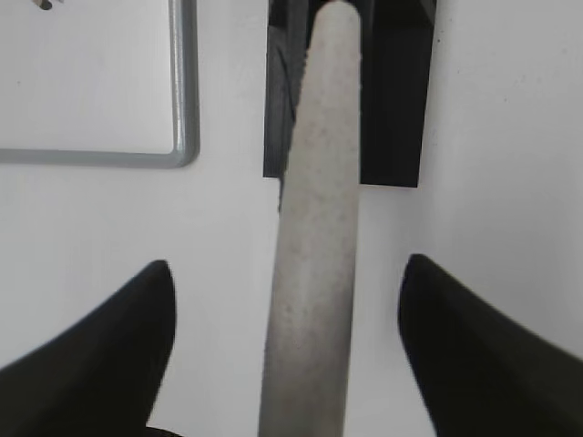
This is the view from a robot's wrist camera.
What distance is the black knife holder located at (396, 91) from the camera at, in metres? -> 0.211
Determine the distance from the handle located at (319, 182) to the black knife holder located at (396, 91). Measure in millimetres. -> 137
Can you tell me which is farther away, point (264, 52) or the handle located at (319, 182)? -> point (264, 52)
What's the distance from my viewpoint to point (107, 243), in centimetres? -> 25.3
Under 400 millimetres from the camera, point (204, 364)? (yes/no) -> Yes.
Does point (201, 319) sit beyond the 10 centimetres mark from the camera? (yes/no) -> Yes.
